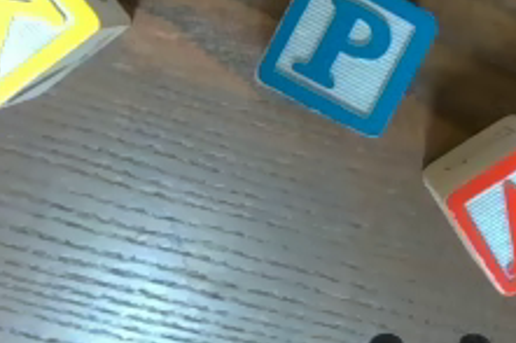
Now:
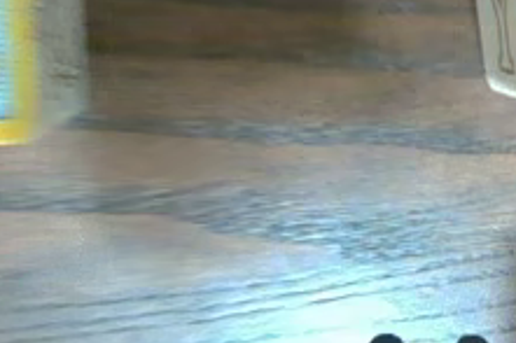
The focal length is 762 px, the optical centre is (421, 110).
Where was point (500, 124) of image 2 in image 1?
out of view
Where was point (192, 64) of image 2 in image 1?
out of view
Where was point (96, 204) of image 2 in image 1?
out of view
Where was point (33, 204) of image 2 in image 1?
out of view
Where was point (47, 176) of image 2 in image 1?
out of view
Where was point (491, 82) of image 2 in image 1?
out of view
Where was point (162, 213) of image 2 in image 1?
out of view
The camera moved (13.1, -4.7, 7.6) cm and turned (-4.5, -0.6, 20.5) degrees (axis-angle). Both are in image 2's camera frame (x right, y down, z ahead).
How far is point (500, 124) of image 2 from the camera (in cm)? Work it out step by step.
Match in image 1: out of view, so can't triangulate
Depth by eye ≈ 14.7 cm
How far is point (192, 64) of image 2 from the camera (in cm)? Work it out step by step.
Match in image 1: out of view, so can't triangulate
Depth by eye ≈ 13.4 cm
